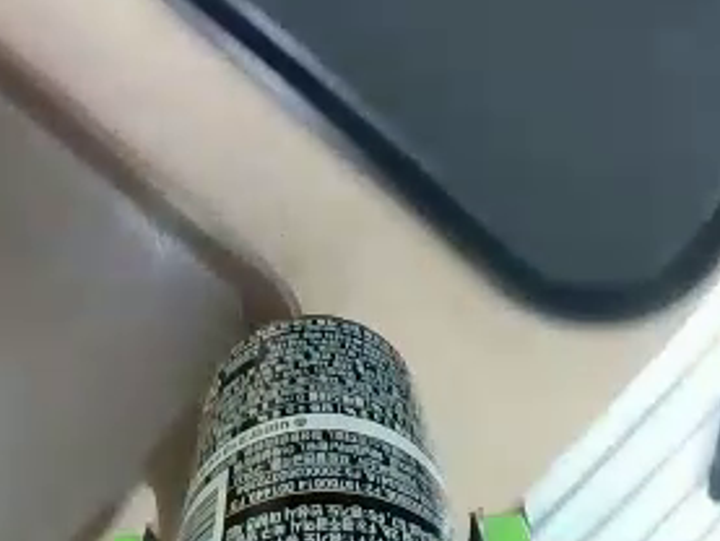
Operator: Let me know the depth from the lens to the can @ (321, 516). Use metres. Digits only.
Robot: 0.123
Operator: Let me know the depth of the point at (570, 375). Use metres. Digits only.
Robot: 0.368
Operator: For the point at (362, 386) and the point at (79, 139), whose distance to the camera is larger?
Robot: point at (79, 139)
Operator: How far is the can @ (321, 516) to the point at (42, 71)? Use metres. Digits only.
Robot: 0.260
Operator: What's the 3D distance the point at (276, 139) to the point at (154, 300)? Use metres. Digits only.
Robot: 0.077
